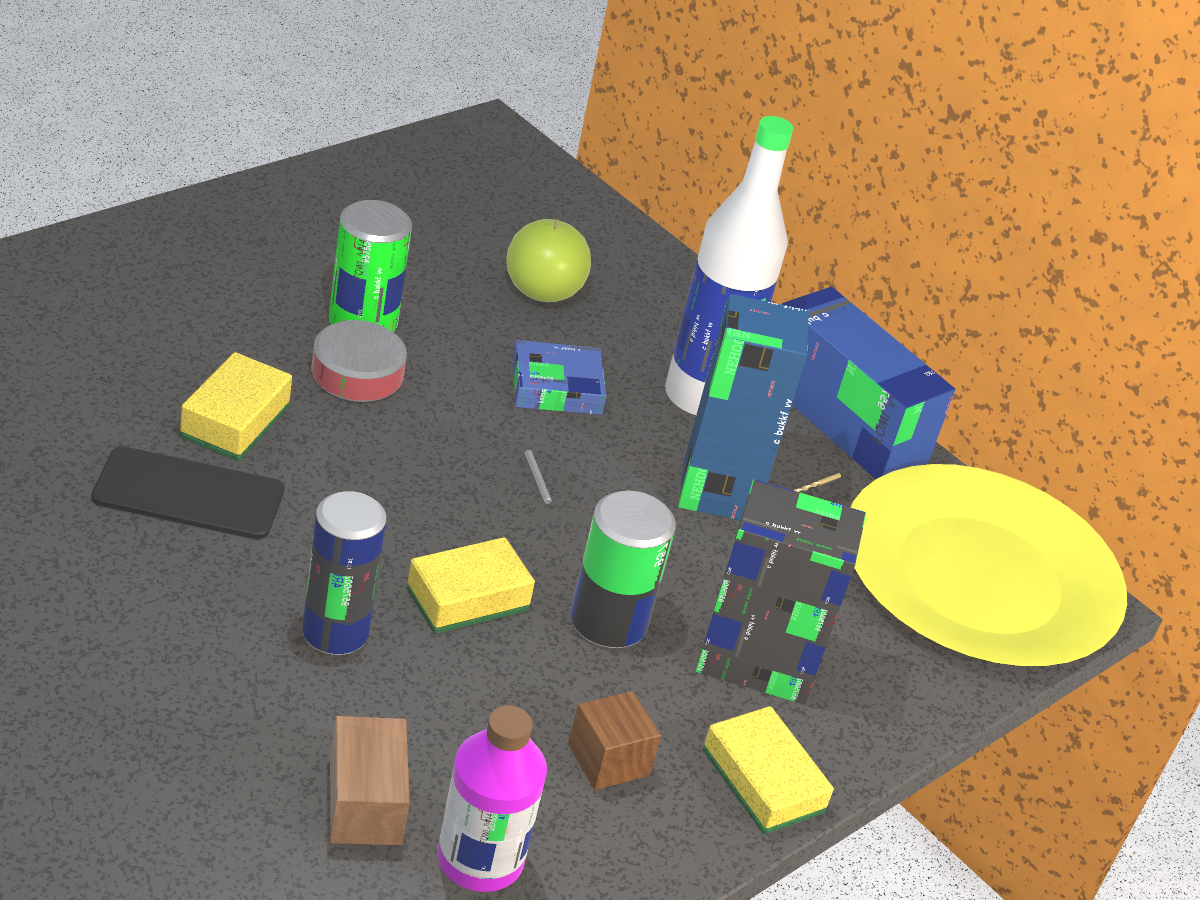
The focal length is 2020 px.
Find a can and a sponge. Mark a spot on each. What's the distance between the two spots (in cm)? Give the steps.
Can: at (370, 263), depth: about 184.9 cm
Sponge: at (235, 406), depth: about 175.0 cm
Gap in the image plane: about 17.0 cm
Depth gap = 184.9 - 175.0 = 9.9 cm
Distance = sqrt(gap in the image plane^2 + depth gap^2) = sqrt(17.0^2 + 9.9^2) = 19.7 cm
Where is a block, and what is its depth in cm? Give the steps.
Position in the image: (614, 740)
Opposite edges: (572, 751), (656, 728)
Size in the image = sqrt((656 - 572)^2 + (751 - 728)^2) = 87 px
True size: about 7.0 cm
Depth = focal length * true size / size in the image = 2020 * 7.0 / 87 = 162.5 cm
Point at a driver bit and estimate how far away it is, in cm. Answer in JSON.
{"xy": [538, 477], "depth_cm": 179.8}
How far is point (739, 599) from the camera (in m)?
1.60
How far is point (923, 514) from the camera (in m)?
1.85
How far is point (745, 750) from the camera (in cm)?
156.0
